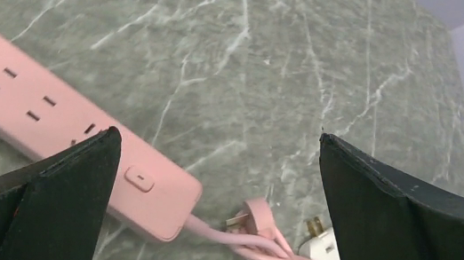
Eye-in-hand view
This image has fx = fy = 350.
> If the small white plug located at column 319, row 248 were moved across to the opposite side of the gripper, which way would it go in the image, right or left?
Left.
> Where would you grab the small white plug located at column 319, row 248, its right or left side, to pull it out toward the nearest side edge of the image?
Right.
